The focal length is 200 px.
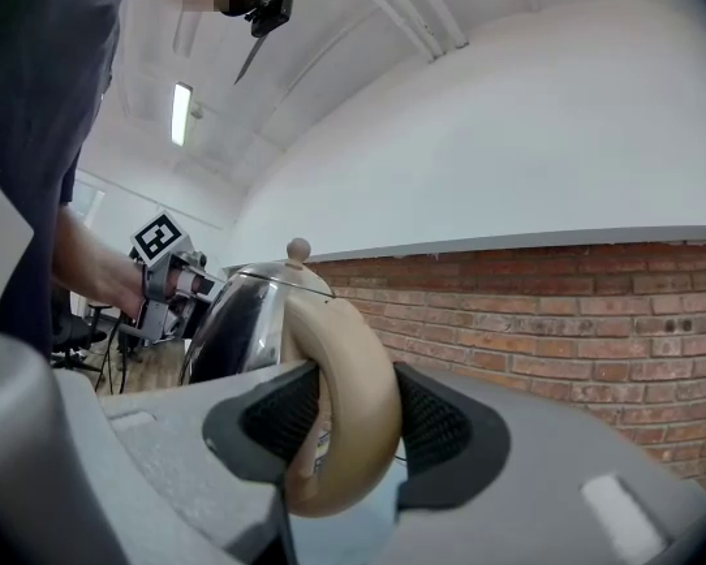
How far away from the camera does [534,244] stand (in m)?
0.412

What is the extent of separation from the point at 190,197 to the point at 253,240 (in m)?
1.878

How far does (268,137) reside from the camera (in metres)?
1.957

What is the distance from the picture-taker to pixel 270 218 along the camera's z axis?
1688 millimetres

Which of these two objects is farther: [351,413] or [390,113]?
[390,113]

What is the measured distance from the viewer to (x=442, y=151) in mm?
599

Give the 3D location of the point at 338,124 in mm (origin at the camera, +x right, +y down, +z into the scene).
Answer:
(-123, -1260, 1309)

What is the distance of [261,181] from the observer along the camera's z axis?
2.561 meters

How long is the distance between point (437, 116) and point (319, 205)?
2.483 feet

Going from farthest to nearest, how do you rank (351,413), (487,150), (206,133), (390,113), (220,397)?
(206,133)
(390,113)
(487,150)
(351,413)
(220,397)

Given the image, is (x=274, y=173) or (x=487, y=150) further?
(x=274, y=173)

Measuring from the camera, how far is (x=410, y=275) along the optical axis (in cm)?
73.8

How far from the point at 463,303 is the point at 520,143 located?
0.536 metres

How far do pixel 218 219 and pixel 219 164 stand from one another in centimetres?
89.6

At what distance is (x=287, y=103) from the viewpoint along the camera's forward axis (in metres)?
1.505

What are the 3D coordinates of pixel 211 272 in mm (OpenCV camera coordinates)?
(-2242, -130, 2762)

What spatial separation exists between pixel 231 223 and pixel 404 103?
3.163m

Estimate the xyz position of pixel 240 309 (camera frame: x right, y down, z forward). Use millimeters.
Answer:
(-75, 18, 122)

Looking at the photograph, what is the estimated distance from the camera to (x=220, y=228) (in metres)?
2.833

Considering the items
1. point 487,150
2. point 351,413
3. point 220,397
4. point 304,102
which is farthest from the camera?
point 304,102

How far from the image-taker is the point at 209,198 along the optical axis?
2.653 metres

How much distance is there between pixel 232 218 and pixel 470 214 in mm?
3538

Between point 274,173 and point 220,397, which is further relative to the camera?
point 274,173
